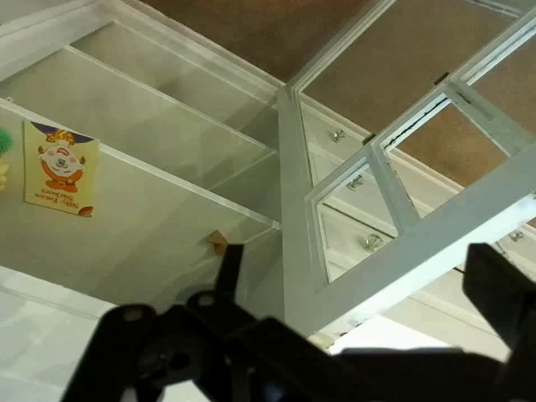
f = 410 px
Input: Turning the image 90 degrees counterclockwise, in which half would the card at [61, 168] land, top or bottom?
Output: bottom
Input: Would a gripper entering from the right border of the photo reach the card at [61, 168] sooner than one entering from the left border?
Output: no
